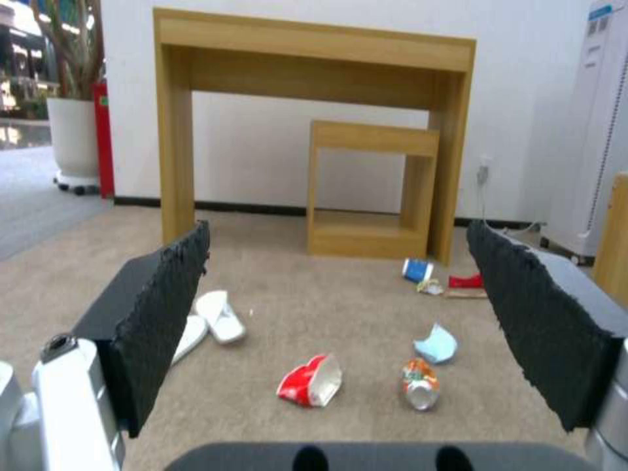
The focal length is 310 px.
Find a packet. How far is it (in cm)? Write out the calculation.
Location: (311, 381)
Endpoints: (288, 400), (340, 368)
Apparent size = √((340 - 288)² + (400 - 368)²) = 61 px
Physical size ≈ 13.3 cm
Distance from the camera = focal length · physical size / apparent size = 310 · 13.3 / 61 = 67.6 cm
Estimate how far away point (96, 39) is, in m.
2.037
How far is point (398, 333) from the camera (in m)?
0.966
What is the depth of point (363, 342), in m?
0.916
